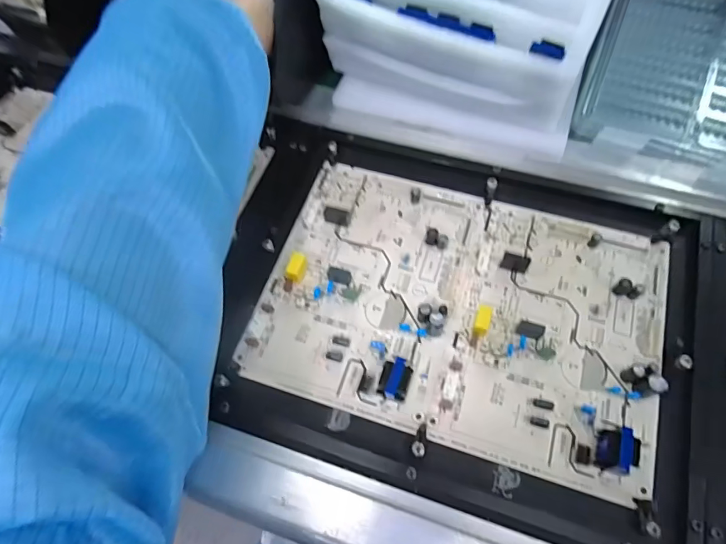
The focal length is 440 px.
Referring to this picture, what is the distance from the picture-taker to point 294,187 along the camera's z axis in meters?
0.391

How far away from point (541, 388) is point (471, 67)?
0.240 metres

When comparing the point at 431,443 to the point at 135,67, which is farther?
the point at 431,443

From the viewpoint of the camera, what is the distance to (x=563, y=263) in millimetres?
344

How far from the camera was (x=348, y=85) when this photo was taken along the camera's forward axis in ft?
1.355

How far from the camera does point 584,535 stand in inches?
10.03

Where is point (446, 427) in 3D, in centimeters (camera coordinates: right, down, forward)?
(5.6, 10.5, 29.3)

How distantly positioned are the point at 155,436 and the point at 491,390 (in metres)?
0.211

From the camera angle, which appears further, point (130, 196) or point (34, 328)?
point (130, 196)

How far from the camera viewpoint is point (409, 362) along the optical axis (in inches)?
12.37

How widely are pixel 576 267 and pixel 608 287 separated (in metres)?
0.027

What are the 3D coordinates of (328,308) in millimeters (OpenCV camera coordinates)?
(-26, 28, 339)

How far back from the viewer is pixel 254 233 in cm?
36.5

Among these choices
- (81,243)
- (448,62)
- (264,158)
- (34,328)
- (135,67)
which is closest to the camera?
(34,328)

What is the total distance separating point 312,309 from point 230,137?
133 millimetres

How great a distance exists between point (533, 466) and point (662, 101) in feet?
1.015

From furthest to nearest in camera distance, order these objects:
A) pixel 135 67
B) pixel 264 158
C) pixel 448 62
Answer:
pixel 264 158
pixel 448 62
pixel 135 67

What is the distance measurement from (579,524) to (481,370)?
107mm

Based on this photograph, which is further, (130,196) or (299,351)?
(299,351)

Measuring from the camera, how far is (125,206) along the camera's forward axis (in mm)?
219

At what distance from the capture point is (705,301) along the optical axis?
12.50 inches

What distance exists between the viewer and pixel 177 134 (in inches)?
9.42

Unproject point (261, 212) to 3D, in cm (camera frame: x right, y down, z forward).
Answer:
(-8.5, -4.9, 37.9)
